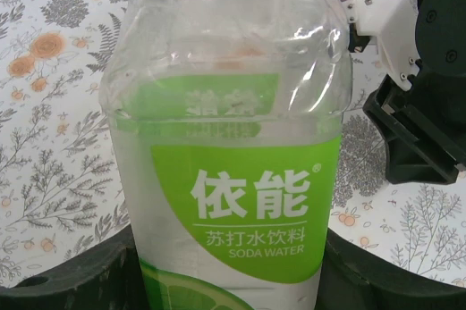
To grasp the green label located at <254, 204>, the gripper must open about 3.6 cm.
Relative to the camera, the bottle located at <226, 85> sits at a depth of 6.7 cm.
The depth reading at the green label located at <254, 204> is 7.6 cm.
